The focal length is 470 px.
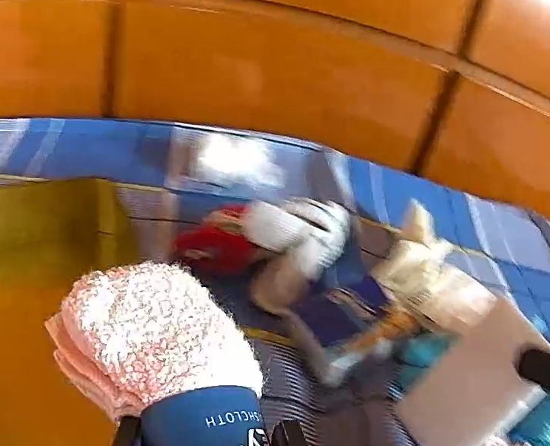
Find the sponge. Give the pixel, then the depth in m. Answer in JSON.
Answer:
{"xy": [471, 393], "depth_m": 0.234}

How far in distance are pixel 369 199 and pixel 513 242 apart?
19.8 cm

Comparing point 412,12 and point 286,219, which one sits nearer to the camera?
point 286,219

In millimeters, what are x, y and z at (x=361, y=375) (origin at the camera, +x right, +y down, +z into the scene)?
(57, 95, 284)

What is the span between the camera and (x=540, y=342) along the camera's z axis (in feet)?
0.723

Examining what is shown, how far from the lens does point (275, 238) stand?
12.70 inches

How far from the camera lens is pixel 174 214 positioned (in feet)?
1.243

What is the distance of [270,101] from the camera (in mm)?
524

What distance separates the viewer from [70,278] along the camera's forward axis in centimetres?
29.4

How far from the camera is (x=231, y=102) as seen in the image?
520 mm

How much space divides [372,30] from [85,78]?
32.0 cm

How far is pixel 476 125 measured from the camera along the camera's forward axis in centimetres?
55.3

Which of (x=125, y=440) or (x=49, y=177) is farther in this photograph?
(x=49, y=177)

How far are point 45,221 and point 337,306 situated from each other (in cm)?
21.2

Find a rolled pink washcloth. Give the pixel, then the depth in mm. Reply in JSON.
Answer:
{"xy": [163, 335], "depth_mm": 116}

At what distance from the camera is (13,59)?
1.496 ft

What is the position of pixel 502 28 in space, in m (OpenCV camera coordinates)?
(0.272, -0.239, 0.476)

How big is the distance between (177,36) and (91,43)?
0.095 m

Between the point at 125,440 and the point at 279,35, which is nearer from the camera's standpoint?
the point at 125,440
